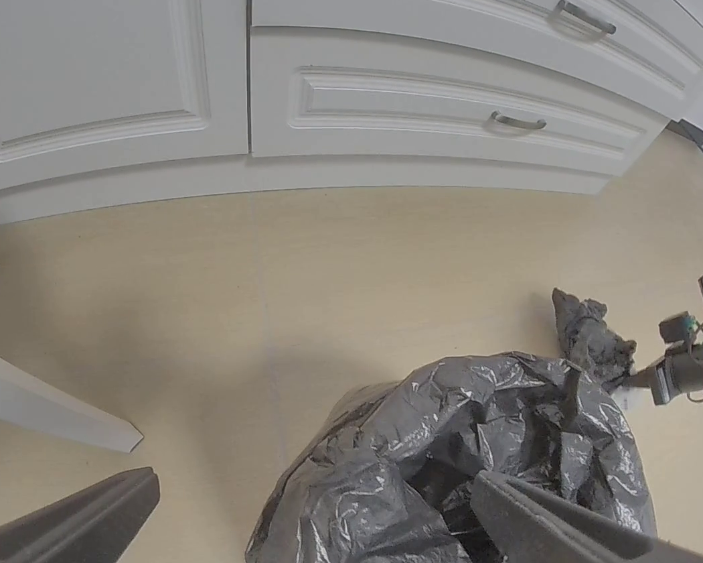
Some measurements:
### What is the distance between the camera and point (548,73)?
The camera is 16.6 inches from point (548,73).

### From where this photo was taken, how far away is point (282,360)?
The camera is 15.9 inches from point (282,360).

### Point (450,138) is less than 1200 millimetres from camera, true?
Yes.

